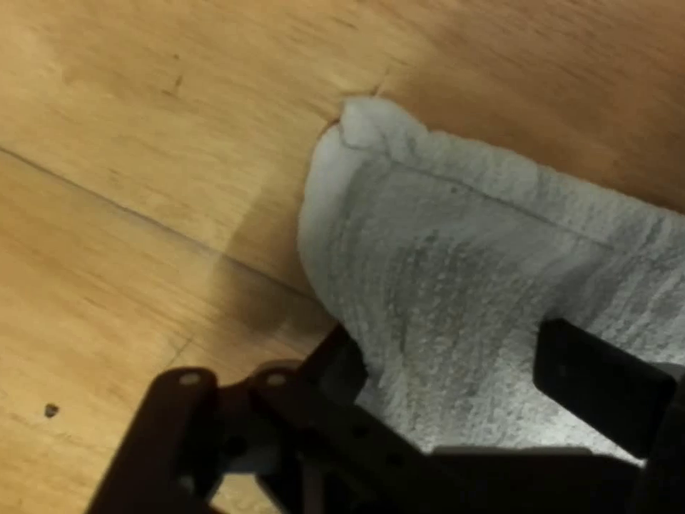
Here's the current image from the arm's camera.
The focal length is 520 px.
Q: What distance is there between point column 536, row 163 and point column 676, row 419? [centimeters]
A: 6.9
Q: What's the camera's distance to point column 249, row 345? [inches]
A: 6.3
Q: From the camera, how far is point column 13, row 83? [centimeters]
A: 13.7
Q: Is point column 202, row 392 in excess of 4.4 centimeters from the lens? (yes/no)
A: yes
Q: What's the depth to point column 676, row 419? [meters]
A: 0.094
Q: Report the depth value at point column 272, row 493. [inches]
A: 4.4
